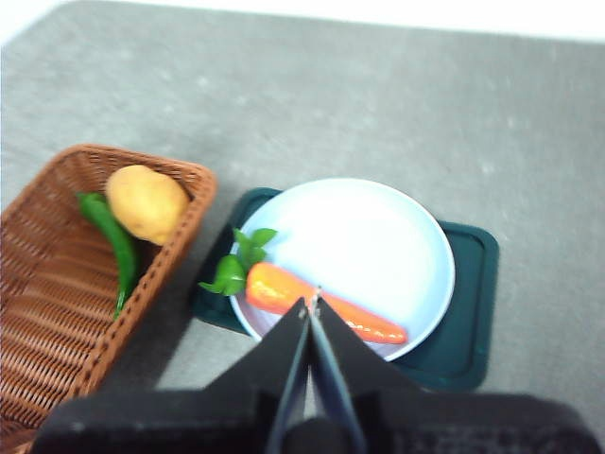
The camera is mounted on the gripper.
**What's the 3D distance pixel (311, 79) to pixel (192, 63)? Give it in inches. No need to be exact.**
The actual distance between pixel (311, 79) and pixel (192, 63) is close to 8 in.

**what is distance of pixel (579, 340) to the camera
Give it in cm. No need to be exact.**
From where the picture was taken, pixel (579, 340) is about 34 cm away.

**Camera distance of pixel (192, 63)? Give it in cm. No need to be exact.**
Pixel (192, 63) lies at roughly 66 cm from the camera.

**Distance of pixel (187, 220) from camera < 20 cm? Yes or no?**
No.

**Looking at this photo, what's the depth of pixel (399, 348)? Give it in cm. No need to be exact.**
The estimated depth of pixel (399, 348) from the camera is 32 cm.

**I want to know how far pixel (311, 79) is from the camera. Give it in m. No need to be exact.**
The distance from the camera to pixel (311, 79) is 0.60 m.

